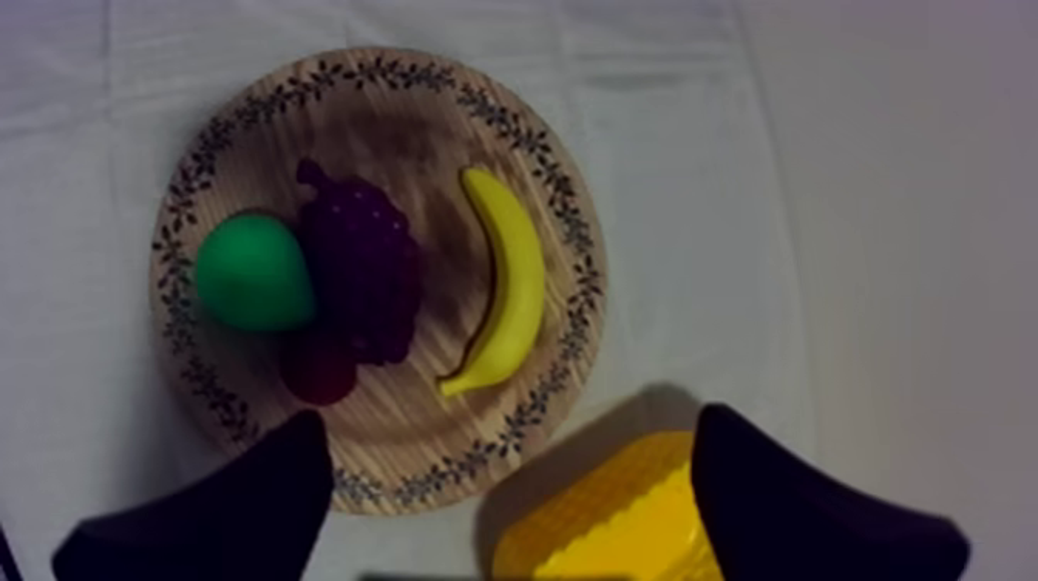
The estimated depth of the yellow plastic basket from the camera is 44.9 cm.
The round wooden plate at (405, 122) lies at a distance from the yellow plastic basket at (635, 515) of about 33.9 cm.
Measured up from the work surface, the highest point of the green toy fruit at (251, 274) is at 5.0 cm.
